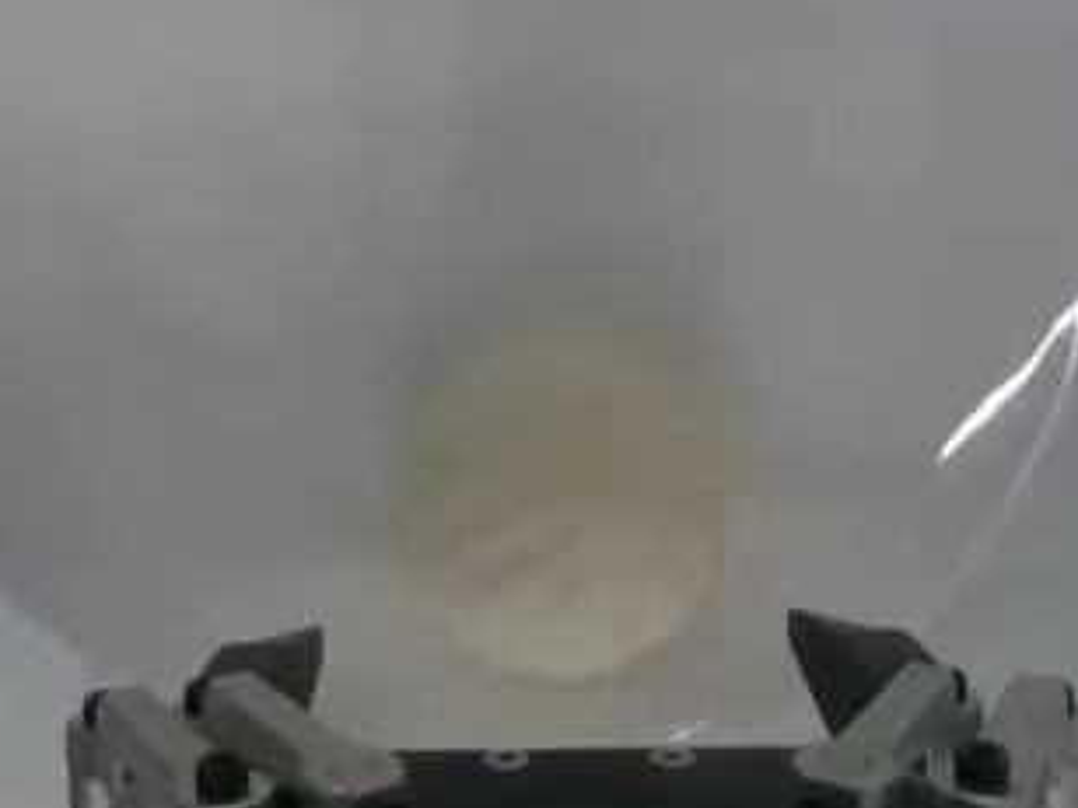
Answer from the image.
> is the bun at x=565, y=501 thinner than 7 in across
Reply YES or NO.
YES
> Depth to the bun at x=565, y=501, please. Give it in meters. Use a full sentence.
From the lens, the bun at x=565, y=501 is about 0.284 m away.
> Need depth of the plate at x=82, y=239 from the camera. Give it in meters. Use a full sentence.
The distance from the camera to the plate at x=82, y=239 is 0.251 m.
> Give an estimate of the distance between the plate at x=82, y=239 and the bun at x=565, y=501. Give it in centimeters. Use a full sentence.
distance from the plate at x=82, y=239 to the bun at x=565, y=501 is roughly 12.7 cm
